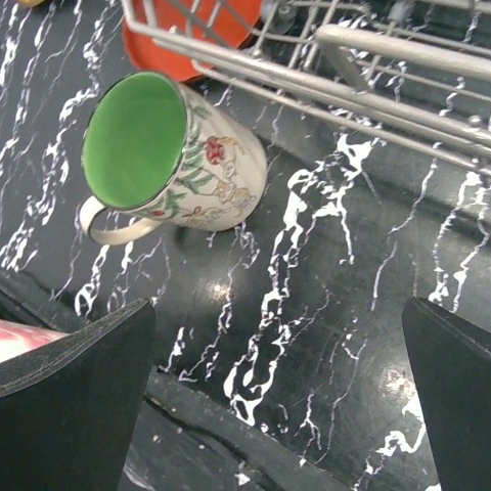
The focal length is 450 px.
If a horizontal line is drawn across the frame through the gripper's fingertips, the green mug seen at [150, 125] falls above it.
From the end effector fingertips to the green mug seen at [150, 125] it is 10.4 in.
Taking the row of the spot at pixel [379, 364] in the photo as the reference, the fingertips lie above it.
